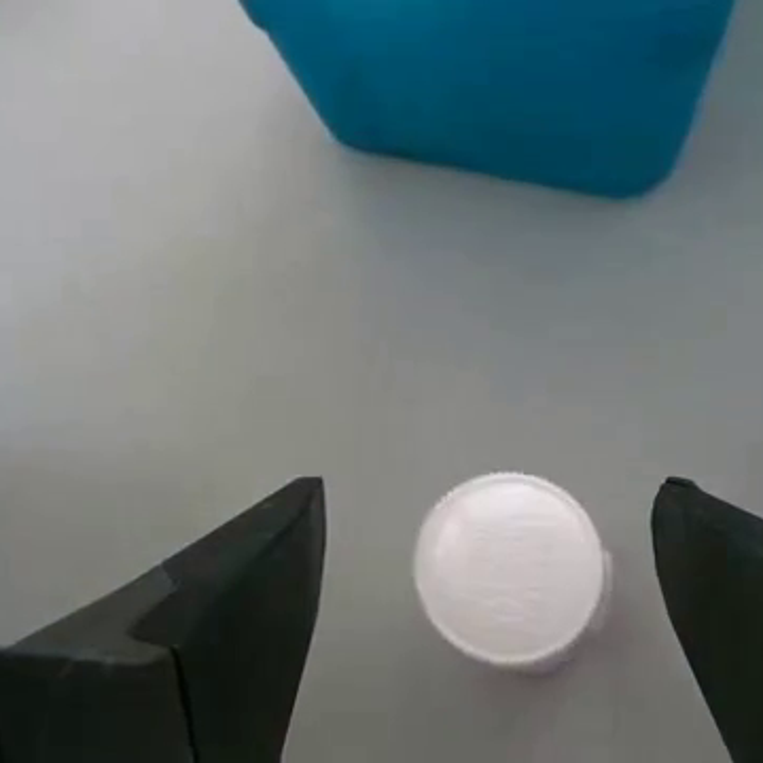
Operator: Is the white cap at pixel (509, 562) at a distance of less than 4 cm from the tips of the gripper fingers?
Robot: yes
